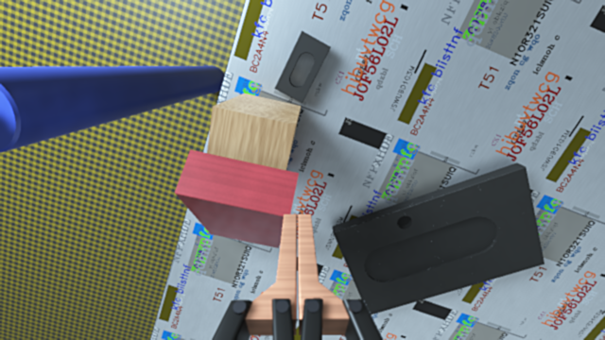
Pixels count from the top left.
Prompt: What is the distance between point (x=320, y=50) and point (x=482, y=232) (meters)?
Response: 0.274 meters

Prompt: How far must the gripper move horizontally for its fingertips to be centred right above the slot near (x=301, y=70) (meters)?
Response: 0.069 meters

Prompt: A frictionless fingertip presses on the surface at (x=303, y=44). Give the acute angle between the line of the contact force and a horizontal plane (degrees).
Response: 90 degrees

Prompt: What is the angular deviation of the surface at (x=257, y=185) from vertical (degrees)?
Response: 49 degrees

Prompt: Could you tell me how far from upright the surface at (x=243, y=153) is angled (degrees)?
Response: 90 degrees

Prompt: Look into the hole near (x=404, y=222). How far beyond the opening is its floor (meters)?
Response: 0.007 meters

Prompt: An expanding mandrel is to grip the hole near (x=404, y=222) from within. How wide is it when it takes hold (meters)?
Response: 0.017 meters

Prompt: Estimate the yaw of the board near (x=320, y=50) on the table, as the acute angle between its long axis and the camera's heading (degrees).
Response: 23 degrees

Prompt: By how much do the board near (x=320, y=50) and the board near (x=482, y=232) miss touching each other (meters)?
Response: 0.150 meters

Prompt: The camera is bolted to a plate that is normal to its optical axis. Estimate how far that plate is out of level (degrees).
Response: 19 degrees

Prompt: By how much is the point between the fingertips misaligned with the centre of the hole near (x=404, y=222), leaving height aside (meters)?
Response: 0.149 meters

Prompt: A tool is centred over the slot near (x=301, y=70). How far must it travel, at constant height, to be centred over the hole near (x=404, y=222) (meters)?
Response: 0.202 meters

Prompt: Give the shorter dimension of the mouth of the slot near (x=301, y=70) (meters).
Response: 0.016 meters

